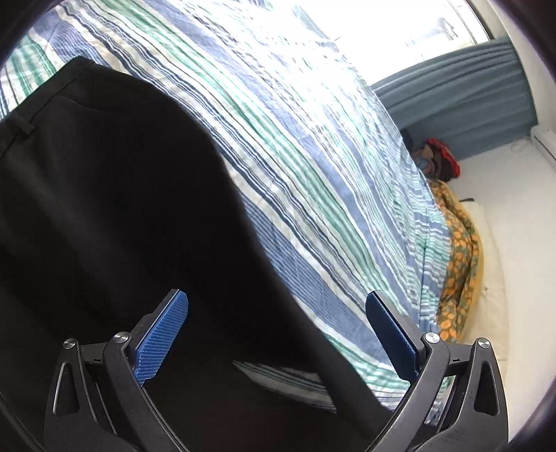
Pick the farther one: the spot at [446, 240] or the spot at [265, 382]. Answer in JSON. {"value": "spot at [446, 240]"}
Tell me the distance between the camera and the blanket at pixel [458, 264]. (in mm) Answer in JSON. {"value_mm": 801}
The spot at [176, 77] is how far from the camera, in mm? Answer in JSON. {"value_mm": 200}
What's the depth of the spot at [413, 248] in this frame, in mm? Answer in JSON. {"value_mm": 753}
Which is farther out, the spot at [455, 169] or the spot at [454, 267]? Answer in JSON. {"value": "spot at [455, 169]"}
